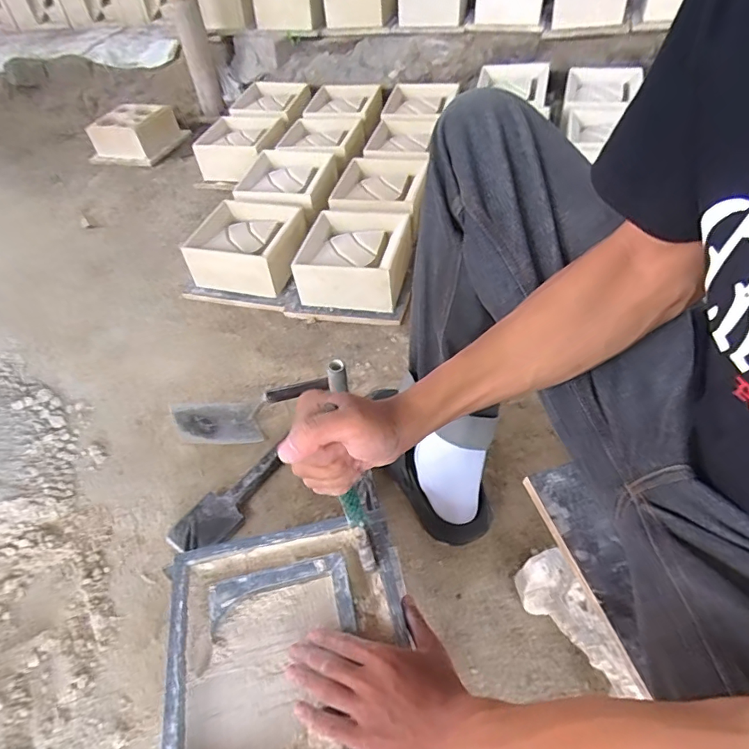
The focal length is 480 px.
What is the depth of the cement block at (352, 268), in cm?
104.4
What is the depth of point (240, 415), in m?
0.782
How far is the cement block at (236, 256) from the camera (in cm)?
111.2
